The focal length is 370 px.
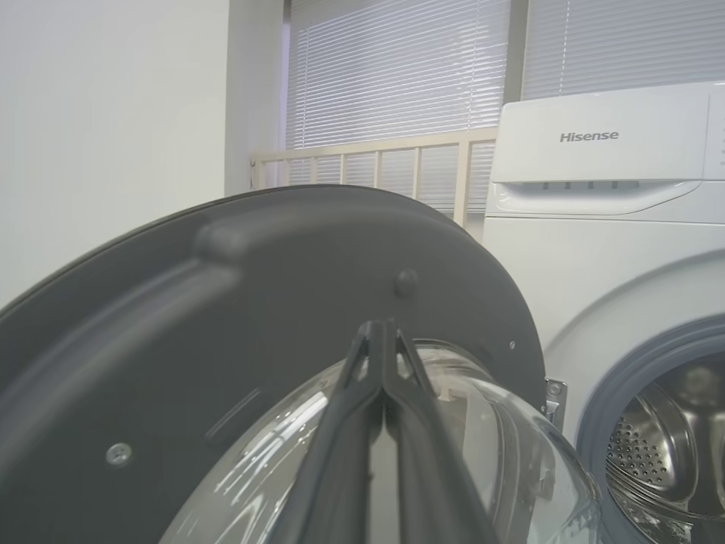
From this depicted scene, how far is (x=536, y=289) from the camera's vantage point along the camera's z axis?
0.36 metres

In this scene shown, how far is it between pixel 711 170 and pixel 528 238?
0.15 metres

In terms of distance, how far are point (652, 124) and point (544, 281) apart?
164mm

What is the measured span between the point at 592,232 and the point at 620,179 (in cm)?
5.2

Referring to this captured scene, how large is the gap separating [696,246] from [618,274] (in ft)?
0.21

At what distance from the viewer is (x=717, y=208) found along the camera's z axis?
27.3 cm

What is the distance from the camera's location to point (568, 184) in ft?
1.11

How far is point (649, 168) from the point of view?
0.29m

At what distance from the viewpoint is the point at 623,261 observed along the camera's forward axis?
317mm

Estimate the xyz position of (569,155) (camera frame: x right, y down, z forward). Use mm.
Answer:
(192, -108, 329)

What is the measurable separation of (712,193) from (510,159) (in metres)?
0.17

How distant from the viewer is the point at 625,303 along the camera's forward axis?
323 mm

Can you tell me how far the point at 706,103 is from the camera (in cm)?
26.9

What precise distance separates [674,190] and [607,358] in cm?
16.6

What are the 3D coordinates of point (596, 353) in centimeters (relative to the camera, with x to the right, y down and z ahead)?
(22.8, 8.0, 34.8)

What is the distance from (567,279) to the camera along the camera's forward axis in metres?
0.34

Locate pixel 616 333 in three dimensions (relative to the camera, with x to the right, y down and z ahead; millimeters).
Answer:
(240, 59, 336)

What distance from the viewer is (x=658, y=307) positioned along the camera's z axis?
1.028 ft
